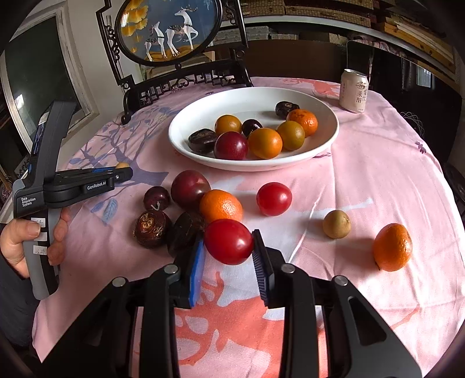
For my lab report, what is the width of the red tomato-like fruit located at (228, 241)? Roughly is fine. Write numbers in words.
Thirty-two millimetres
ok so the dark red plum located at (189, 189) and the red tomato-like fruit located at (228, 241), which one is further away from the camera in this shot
The dark red plum
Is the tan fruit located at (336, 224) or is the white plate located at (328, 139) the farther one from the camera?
The white plate
